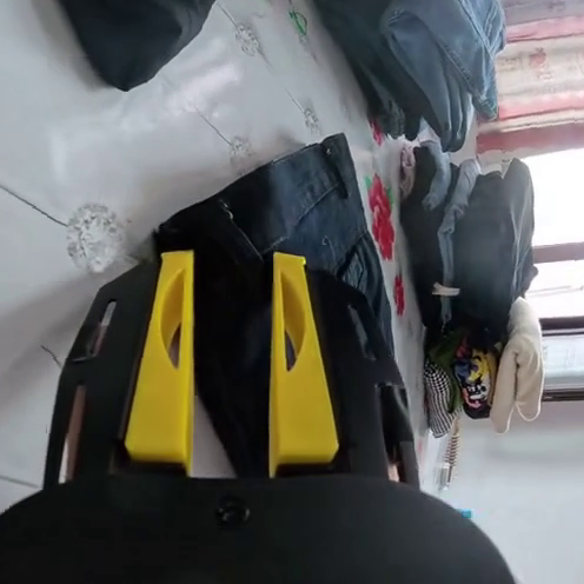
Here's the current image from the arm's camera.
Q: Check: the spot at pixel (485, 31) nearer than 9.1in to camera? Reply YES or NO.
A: NO.
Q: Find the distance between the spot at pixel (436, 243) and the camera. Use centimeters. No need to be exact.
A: Approximately 63cm.
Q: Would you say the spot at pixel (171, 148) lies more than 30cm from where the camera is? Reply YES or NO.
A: NO.
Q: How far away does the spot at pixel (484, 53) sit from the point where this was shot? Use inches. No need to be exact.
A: Approximately 14in.
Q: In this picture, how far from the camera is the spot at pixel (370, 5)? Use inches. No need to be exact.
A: Approximately 13in.
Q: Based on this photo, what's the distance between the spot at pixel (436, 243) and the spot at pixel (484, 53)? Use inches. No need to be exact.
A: Approximately 14in.
